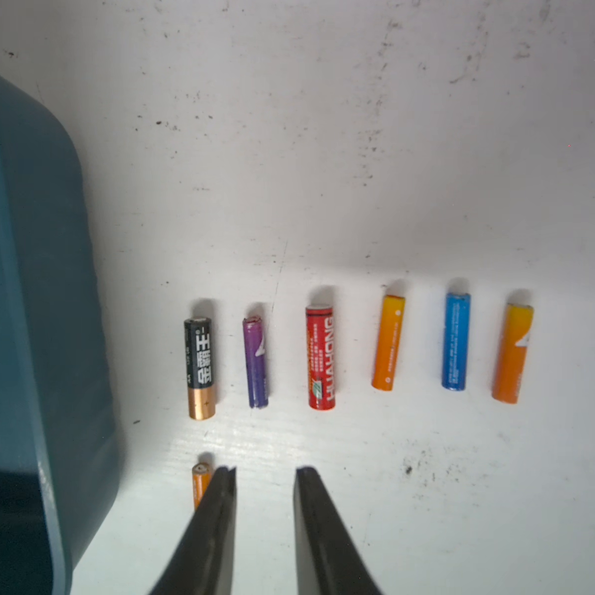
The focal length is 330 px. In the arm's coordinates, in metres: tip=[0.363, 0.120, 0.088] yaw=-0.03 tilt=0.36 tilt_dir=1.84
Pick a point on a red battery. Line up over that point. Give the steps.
Red battery: at (320, 323)
Spot straight below the gripper: (274, 381)
Error right in the image ≈ 0.021 m
Error up in the image ≈ 0.032 m
Image right, in the arm's axes = (cos(yaw), sin(yaw)) = (cos(-0.03), sin(-0.03)) = (1.000, -0.030)
Image up, in the arm's axes = (-sin(yaw), cos(yaw)) = (0.030, 1.000)
Move = error right × image right + error up × image up = 0.021 × (1.000, -0.030) + 0.032 × (0.030, 1.000) = (0.022, 0.031) m
Goal = tip + move = (0.363, 0.120) + (0.022, 0.031) = (0.385, 0.151) m
Distance to move = √(0.022² + 0.031²) = 0.038 m
Lined up before the move (within 0.02 m)? 0.038 ≥ 0.02, so no
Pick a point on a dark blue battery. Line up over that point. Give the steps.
Dark blue battery: at (459, 300)
Spot straight below the gripper: (274, 381)
Error right in the image ≈ 0.083 m
Error up in the image ≈ 0.042 m
Image right, in the arm's axes = (cos(yaw), sin(yaw)) = (cos(-0.03), sin(-0.03)) = (1.000, -0.030)
Image up, in the arm's axes = (-sin(yaw), cos(yaw)) = (0.030, 1.000)
Move = error right × image right + error up × image up = 0.083 × (1.000, -0.030) + 0.042 × (0.030, 1.000) = (0.084, 0.040) m
Goal = tip + move = (0.363, 0.120) + (0.084, 0.040) = (0.447, 0.160) m
Distance to move = √(0.084² + 0.040²) = 0.093 m
Lined up before the move (within 0.02 m)? 0.093 ≥ 0.02, so no
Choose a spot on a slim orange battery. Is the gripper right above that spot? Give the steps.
Slim orange battery: at (201, 469)
Spot straight below the gripper: (274, 381)
Error right in the image ≈ -0.040 m
Error up in the image ≈ -0.047 m
Image right, in the arm's axes = (cos(yaw), sin(yaw)) = (cos(-0.03), sin(-0.03)) = (1.000, -0.030)
Image up, in the arm's axes = (-sin(yaw), cos(yaw)) = (0.030, 1.000)
Move = error right × image right + error up × image up = -0.040 × (1.000, -0.030) + (-0.047) × (0.030, 1.000) = (-0.041, -0.046) m
Goal = tip + move = (0.363, 0.120) + (-0.041, -0.046) = (0.322, 0.074) m
Distance to move = √((-0.041)² + (-0.046)²) = 0.062 m
Lined up (within 0.02 m)? 0.062 ≥ 0.02, so no
